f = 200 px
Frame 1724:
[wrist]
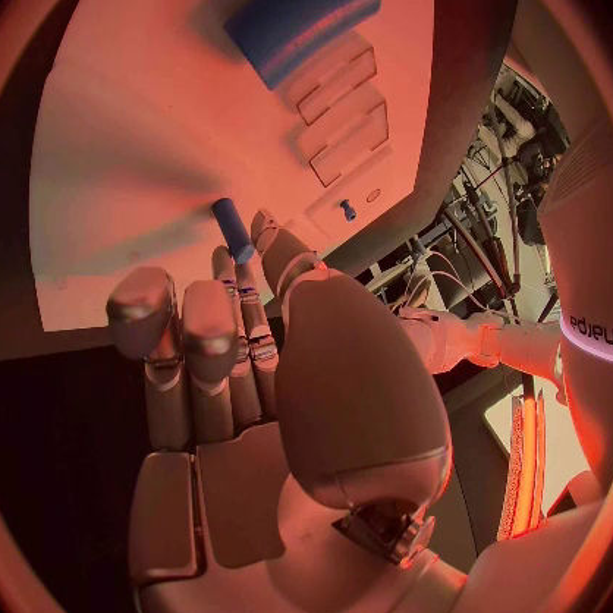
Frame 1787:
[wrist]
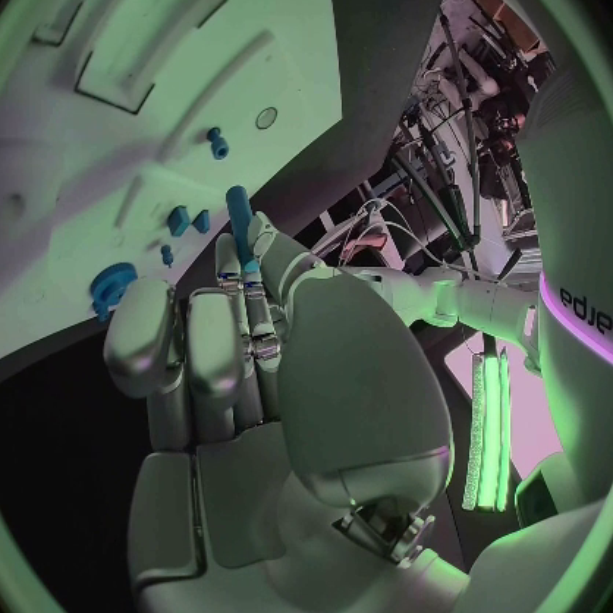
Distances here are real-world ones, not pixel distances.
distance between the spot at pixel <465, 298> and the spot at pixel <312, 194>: 39.7 cm
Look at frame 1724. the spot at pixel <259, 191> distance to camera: 15.3 cm
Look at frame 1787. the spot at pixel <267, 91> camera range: 12.1 cm
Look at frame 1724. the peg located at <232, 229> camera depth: 12.4 cm
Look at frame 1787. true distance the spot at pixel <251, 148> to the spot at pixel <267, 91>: 5.7 cm
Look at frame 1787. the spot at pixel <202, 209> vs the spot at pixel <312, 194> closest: the spot at pixel <202, 209>
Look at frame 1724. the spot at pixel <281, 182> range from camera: 15.9 cm
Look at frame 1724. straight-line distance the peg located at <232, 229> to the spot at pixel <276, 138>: 6.1 cm
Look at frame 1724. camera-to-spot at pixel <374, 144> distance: 13.7 cm
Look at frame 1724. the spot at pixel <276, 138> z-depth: 11.8 cm
